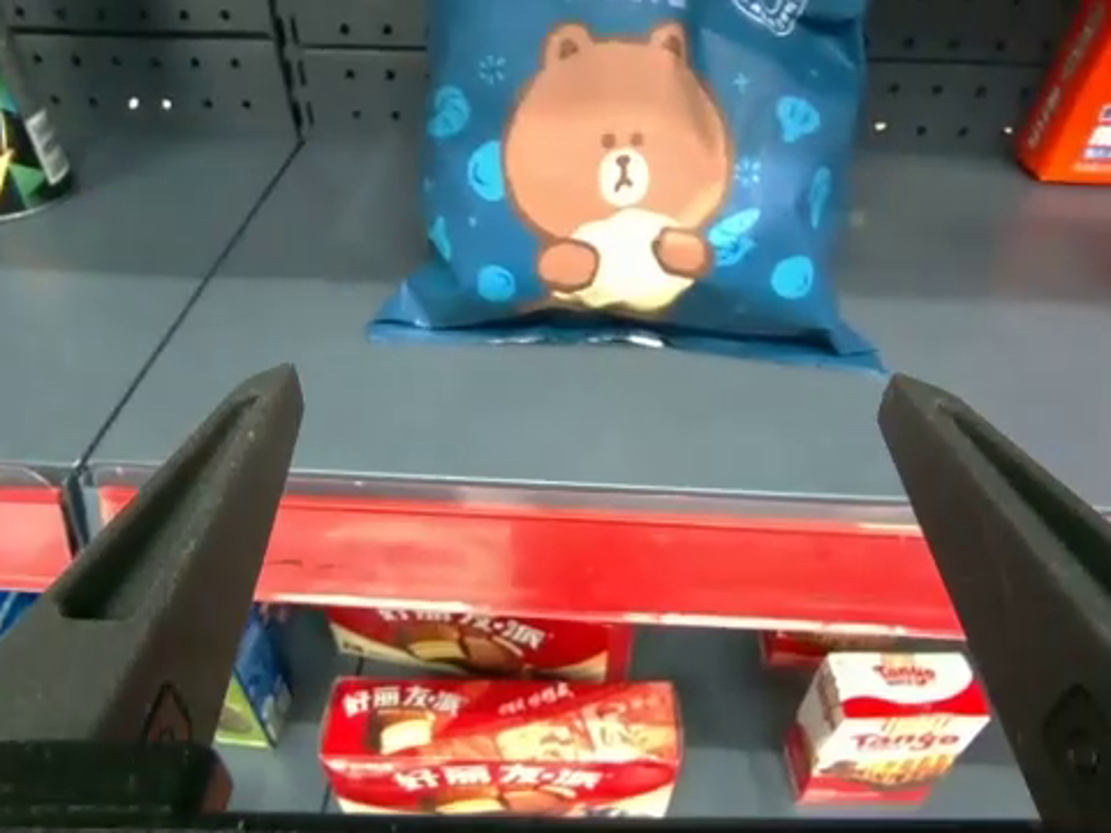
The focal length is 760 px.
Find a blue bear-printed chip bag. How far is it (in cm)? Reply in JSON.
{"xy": [642, 119], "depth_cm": 26.8}
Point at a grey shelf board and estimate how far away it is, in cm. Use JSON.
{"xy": [996, 262], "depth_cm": 37.6}
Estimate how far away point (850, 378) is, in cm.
30.5
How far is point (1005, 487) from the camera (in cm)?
9.3
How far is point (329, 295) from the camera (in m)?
0.346
